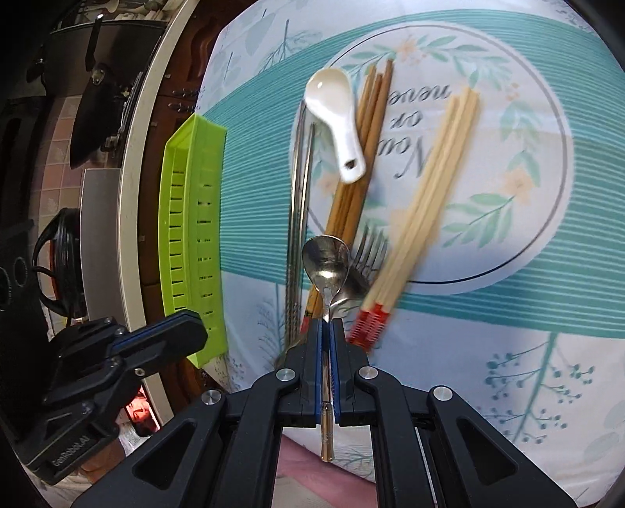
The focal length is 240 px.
| the fork at (369, 244) vs the tray at (193, 235) farther | The tray |
| more distant of the spot at (267, 111) / the small metal spoon at (326, 262) | The spot at (267, 111) |
| distant one of the spot at (312, 118), the spot at (152, 386) | The spot at (152, 386) |
| the small metal spoon at (326, 262) / the fork at (369, 244) distance | 1.4 in |
| d(the spot at (254, 74), the tray at (193, 235)) | 7.7 in |
| range to the spot at (254, 74) | 7.9 in |
